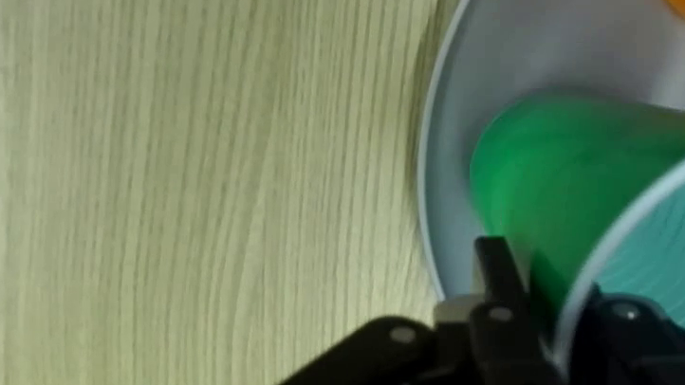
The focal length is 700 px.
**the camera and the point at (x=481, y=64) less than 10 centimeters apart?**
No.

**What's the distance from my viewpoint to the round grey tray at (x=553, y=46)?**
23.7 centimeters.

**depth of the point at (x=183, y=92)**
24.7 centimeters.

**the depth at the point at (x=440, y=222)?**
25.3 centimeters.

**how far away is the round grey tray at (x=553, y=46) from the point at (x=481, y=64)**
2.6 centimeters.

